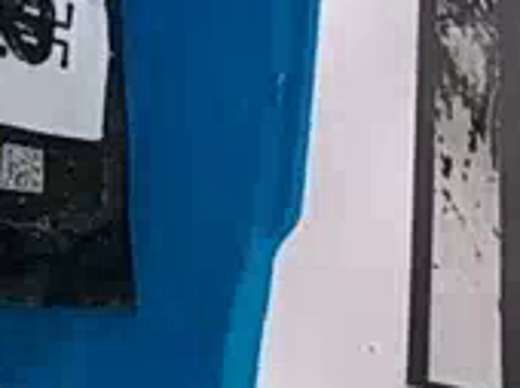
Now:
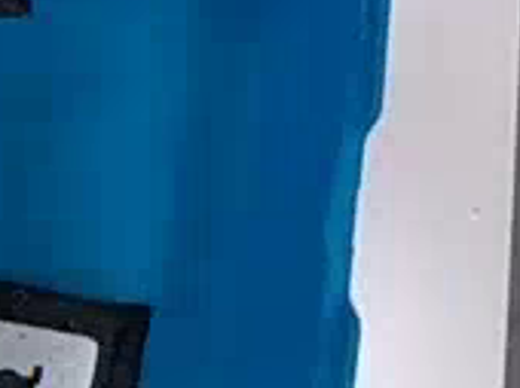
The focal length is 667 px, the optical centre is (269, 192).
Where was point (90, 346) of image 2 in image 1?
out of view
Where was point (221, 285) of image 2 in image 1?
out of view
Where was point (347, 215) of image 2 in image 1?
[249, 356]
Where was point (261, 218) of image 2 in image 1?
[122, 354]
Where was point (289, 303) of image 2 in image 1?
out of view
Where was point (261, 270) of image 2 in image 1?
out of view
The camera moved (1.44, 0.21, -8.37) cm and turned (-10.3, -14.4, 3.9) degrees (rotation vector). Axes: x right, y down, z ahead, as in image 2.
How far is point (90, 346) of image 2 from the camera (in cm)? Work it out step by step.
Match in image 1: out of view, so can't triangulate
Depth ~ 27.1 cm
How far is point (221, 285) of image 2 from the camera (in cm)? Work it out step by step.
Match in image 1: out of view, so can't triangulate
Depth ~ 32.3 cm
